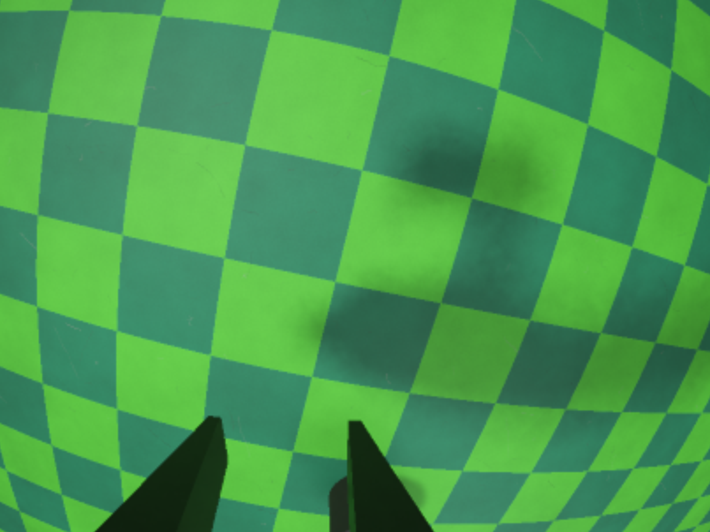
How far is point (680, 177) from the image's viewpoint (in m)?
0.191

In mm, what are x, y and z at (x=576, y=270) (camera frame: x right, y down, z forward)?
(114, 3, 200)

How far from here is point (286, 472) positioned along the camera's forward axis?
22.3 cm

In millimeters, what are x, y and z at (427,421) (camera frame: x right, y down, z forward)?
(39, 84, 219)

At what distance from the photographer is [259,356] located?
200mm

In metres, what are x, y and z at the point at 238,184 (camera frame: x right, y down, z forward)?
(-0.049, -0.035, 0.176)

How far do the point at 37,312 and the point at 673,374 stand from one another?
1.284ft

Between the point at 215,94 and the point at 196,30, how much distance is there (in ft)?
0.100

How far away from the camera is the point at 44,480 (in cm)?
22.0

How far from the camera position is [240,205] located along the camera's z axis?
0.178m

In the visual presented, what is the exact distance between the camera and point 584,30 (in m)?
0.166

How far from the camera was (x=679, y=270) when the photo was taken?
20.7cm

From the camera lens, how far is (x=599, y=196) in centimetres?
19.0

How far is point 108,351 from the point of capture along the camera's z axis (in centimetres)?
19.4
